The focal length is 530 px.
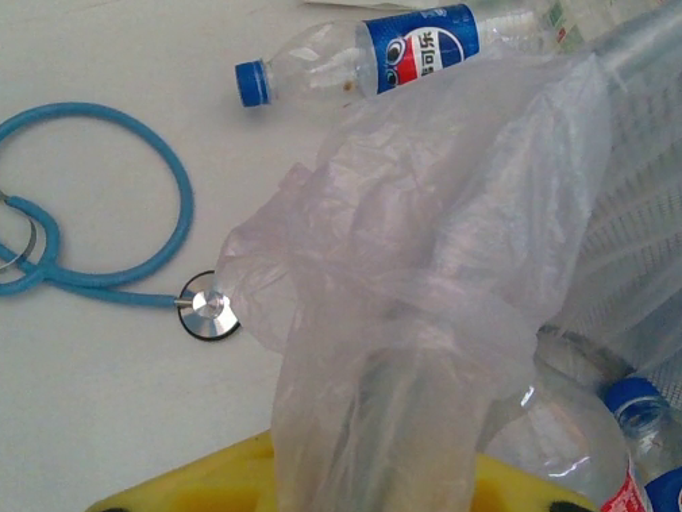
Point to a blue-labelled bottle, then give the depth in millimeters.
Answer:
(403, 50), 364 millimeters

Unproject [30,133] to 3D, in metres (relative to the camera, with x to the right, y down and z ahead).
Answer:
(-0.227, -0.090, 0.380)

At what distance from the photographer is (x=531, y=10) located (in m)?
0.401

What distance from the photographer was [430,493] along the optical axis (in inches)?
2.47

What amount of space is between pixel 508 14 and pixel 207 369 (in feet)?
1.084

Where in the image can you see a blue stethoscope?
(73,219)

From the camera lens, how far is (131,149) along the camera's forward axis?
38.2 centimetres

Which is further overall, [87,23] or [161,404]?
[87,23]

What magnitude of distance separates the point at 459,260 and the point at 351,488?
0.038 m

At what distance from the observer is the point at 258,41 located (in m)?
0.423

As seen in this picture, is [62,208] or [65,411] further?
[62,208]

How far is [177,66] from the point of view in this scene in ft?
1.342

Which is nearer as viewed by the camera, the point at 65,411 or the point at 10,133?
the point at 65,411

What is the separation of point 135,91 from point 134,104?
0.040ft

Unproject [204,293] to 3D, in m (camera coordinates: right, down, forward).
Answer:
(-0.090, 0.025, 0.348)

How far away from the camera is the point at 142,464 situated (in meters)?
0.314

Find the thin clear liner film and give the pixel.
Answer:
[409, 281]

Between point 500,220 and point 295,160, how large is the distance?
0.315m

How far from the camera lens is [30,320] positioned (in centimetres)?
33.6

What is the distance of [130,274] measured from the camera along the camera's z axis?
34.5 centimetres
